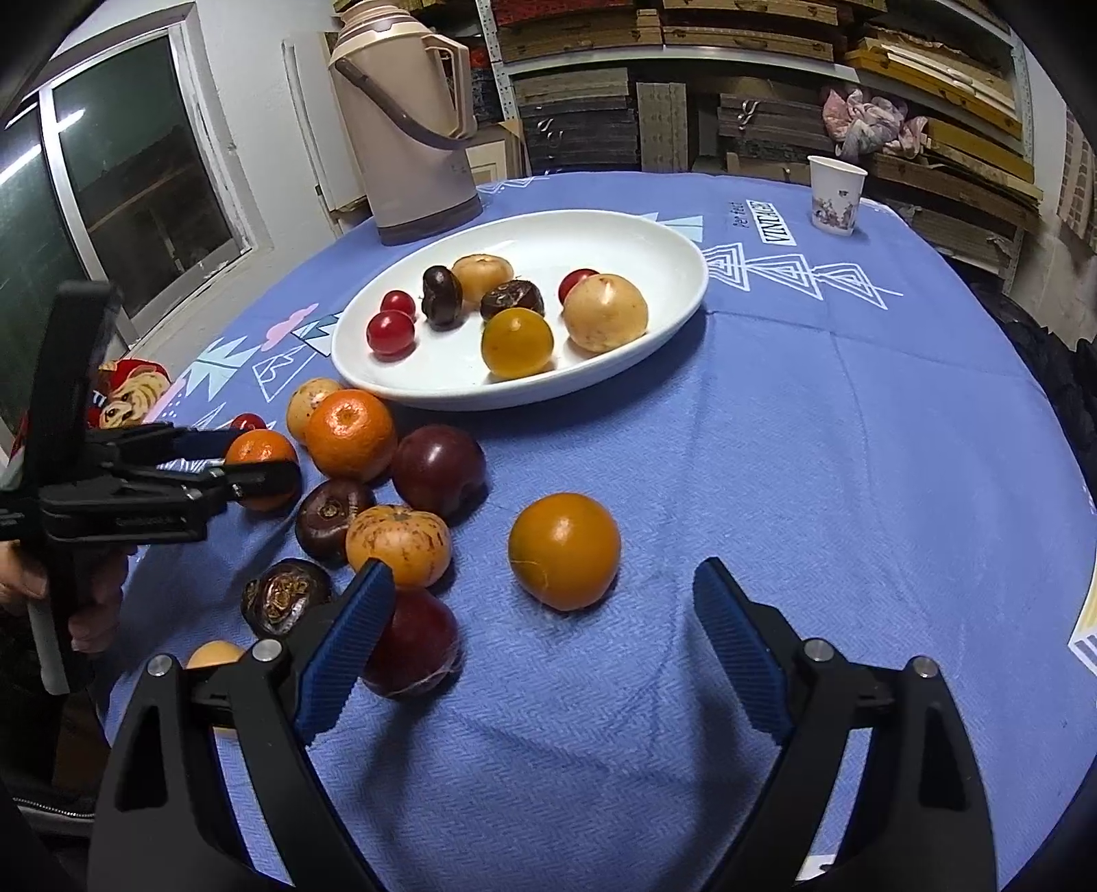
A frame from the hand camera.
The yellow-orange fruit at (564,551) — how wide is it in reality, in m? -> 0.038 m
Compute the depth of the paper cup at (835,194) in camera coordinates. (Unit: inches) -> 12.1 in
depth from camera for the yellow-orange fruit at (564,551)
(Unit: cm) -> 12.7 cm
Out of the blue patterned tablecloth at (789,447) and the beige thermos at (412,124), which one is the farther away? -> the beige thermos
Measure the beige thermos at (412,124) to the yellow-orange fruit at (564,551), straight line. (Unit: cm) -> 51.0 cm
